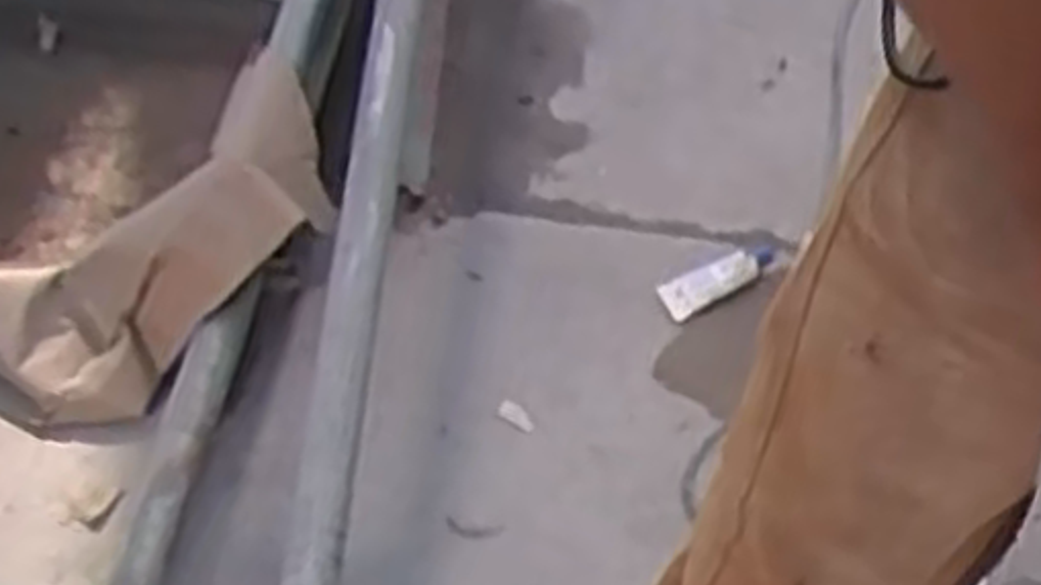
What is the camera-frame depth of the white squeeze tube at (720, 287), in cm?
135.0
